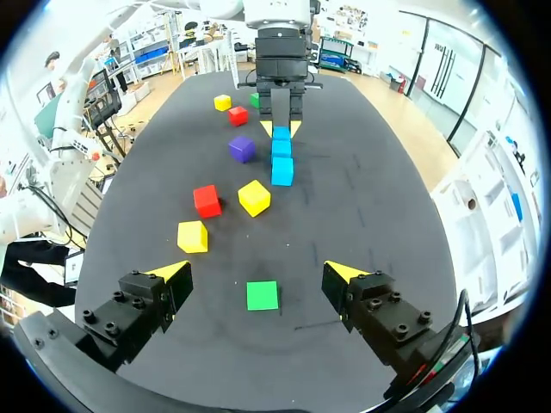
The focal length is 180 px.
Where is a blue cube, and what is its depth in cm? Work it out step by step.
Position in the image: (281, 165)
Edge pixels: (282, 157), (282, 185)
Size in the image = 185 - 157 = 28 px
True size ≈ 4.1 cm
Depth = focal length × true size / size in the image = 180 × 4.1 / 28 = 26.4 cm
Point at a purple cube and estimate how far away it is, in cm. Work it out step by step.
Position in the image: (242, 146)
Edge pixels: (233, 157), (251, 140)
Size in the image = √((251 - 233)² + (157 - 140)²) = 25 px
True size ≈ 4.1 cm
Depth = focal length × true size / size in the image = 180 × 4.1 / 25 = 29.5 cm
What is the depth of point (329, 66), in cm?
291.7
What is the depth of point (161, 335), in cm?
15.1
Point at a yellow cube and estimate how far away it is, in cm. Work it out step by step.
Position in the image: (255, 198)
Edge pixels: (246, 185), (263, 210)
Size in the image = √((263 - 246)² + (210 - 185)²) = 30 px
True size ≈ 4.0 cm
Depth = focal length × true size / size in the image = 180 × 4.0 / 30 = 24.0 cm
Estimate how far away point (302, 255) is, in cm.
21.7
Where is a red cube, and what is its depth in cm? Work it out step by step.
Position in the image: (205, 197)
Edge pixels: (202, 188), (210, 217)
Size in the image = √((210 - 202)² + (217 - 188)²) = 30 px
True size ≈ 4.0 cm
Depth = focal length × true size / size in the image = 180 × 4.0 / 30 = 24.0 cm
